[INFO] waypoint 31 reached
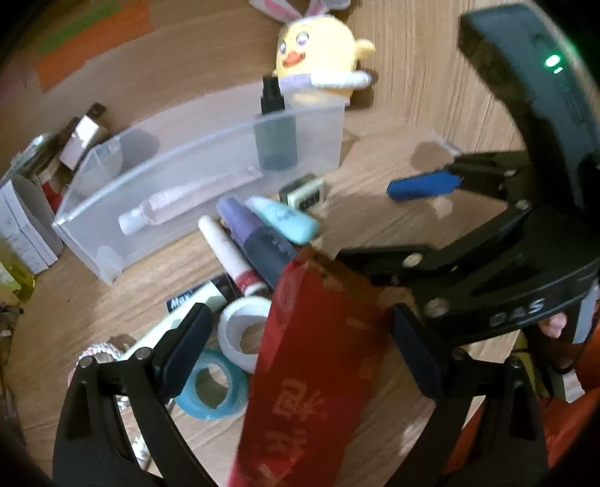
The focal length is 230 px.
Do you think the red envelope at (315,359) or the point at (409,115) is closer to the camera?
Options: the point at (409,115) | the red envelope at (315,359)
the red envelope at (315,359)

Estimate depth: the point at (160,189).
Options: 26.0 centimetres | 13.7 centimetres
13.7 centimetres

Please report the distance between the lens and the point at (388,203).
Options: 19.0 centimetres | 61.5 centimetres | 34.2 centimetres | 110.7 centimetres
19.0 centimetres

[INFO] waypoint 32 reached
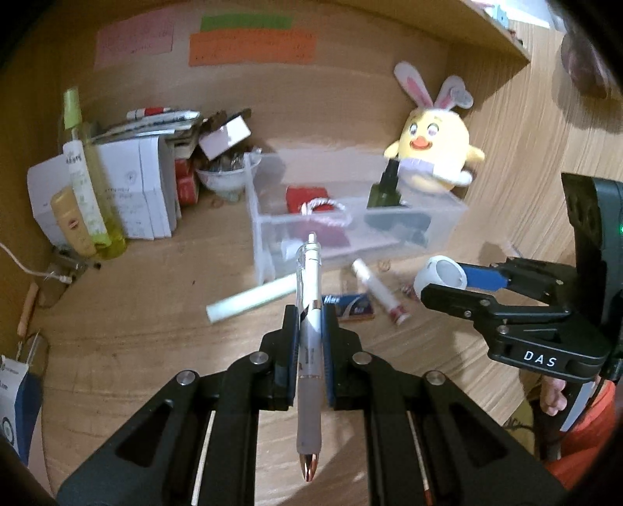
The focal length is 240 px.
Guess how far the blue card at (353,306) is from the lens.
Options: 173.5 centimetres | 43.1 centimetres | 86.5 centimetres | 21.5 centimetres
21.5 centimetres

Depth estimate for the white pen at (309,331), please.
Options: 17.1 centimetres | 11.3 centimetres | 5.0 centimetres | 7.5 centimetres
11.3 centimetres

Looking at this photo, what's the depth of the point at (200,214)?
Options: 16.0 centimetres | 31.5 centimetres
31.5 centimetres

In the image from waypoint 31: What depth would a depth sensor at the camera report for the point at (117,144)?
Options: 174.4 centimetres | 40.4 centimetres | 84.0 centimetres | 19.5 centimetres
19.5 centimetres

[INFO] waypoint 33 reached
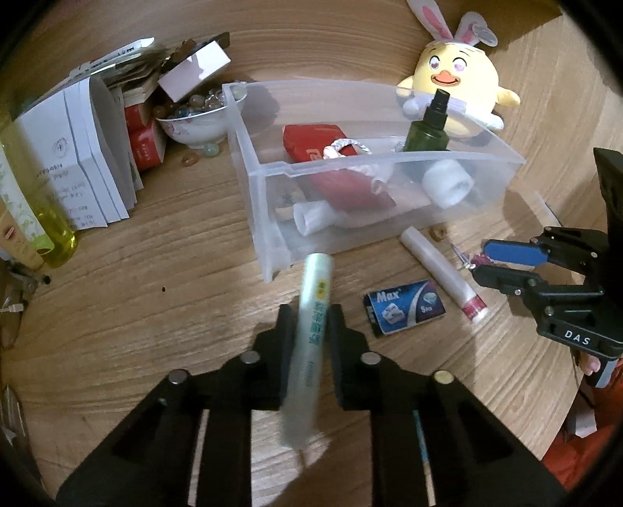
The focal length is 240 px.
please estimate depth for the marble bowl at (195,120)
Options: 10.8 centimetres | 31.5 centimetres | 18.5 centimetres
18.5 centimetres

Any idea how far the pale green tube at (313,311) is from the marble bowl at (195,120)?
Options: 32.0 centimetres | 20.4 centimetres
20.4 centimetres

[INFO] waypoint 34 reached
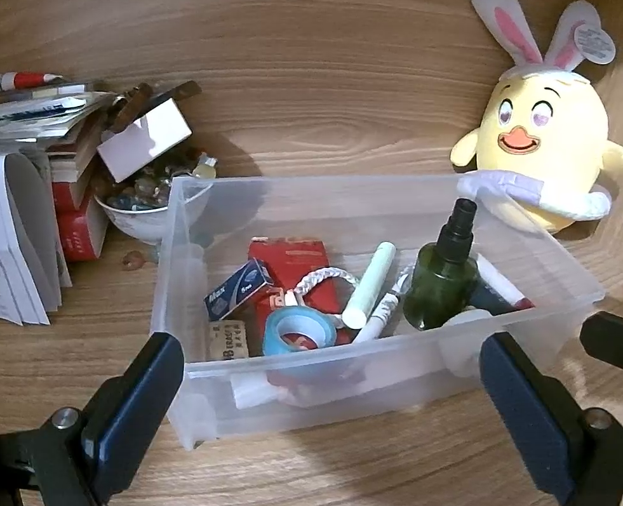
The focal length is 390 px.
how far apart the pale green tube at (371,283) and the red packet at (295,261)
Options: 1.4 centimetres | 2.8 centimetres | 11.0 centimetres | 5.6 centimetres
5.6 centimetres

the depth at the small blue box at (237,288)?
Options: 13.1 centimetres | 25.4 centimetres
25.4 centimetres

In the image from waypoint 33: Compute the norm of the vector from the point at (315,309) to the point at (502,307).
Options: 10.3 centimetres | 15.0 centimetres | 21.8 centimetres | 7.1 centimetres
15.0 centimetres

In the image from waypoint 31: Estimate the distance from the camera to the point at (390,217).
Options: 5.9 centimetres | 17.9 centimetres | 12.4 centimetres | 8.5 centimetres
17.9 centimetres

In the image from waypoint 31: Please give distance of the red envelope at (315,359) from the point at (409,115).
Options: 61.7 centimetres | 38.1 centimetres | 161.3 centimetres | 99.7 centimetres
38.1 centimetres

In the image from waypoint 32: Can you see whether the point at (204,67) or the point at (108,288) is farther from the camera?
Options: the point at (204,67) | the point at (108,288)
the point at (204,67)

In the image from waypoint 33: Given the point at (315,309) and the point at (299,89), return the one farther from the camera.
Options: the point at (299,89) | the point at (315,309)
the point at (299,89)

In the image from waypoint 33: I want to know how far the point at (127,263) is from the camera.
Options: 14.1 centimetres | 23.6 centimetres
14.1 centimetres

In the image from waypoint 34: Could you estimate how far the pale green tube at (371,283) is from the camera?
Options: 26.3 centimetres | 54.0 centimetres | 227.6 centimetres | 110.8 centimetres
26.3 centimetres

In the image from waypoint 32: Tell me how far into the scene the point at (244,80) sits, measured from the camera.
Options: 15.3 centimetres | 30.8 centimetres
30.8 centimetres

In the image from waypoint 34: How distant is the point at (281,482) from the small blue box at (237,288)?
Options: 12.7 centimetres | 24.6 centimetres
12.7 centimetres

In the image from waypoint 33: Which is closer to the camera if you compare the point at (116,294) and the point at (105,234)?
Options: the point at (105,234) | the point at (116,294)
the point at (116,294)

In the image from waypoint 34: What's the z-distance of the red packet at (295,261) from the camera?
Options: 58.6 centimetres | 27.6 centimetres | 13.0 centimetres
27.6 centimetres

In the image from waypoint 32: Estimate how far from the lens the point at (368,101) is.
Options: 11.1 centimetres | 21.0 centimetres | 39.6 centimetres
39.6 centimetres

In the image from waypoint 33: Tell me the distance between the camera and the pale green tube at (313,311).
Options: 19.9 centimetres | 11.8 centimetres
11.8 centimetres

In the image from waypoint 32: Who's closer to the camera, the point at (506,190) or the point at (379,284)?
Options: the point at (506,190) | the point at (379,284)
the point at (379,284)

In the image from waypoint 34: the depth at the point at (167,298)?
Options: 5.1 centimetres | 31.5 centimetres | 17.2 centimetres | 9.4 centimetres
17.2 centimetres

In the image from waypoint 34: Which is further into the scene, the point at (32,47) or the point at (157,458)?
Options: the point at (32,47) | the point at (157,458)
the point at (32,47)

